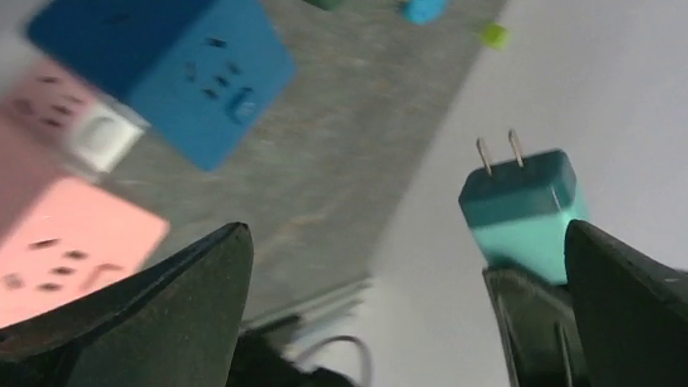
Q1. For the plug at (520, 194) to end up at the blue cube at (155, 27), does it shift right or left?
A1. left

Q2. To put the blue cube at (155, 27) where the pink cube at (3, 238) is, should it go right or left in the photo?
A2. left

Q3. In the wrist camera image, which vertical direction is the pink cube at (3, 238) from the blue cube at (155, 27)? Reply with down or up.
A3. down

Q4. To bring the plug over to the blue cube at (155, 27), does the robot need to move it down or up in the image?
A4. up

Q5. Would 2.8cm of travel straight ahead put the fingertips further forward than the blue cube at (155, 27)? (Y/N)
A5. N.

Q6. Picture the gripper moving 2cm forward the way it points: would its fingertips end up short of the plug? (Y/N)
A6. Y.

